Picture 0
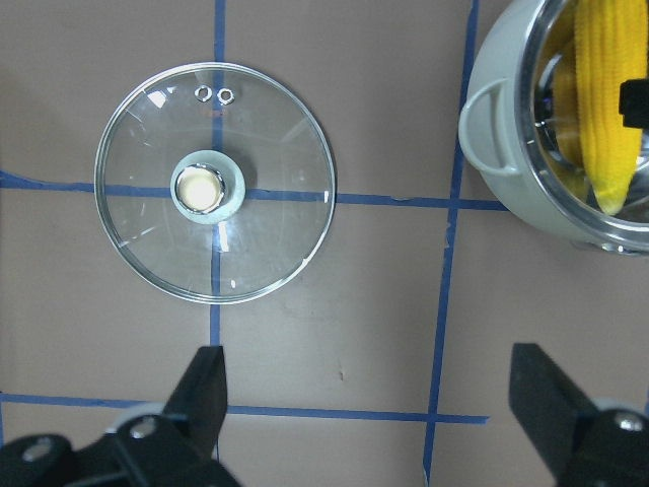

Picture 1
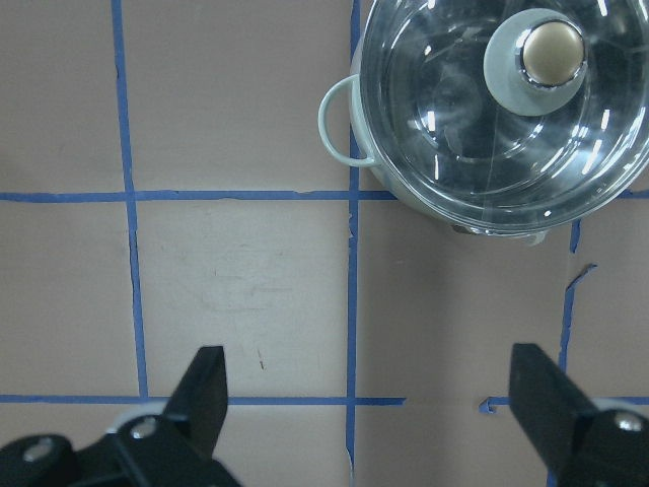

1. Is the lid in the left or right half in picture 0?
Left
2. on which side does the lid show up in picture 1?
Right
